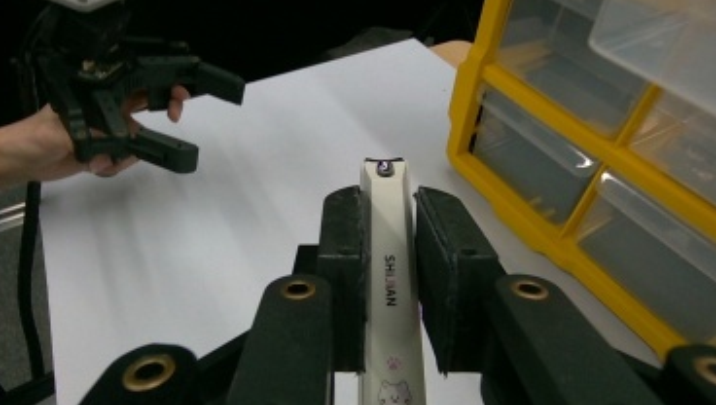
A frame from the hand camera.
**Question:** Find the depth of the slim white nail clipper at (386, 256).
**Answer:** Approximately 88 millimeters

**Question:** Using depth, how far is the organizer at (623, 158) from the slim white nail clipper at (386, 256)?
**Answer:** Approximately 245 millimeters

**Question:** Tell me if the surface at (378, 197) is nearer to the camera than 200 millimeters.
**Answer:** Yes

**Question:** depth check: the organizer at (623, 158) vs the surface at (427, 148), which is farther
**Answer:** The surface at (427, 148)

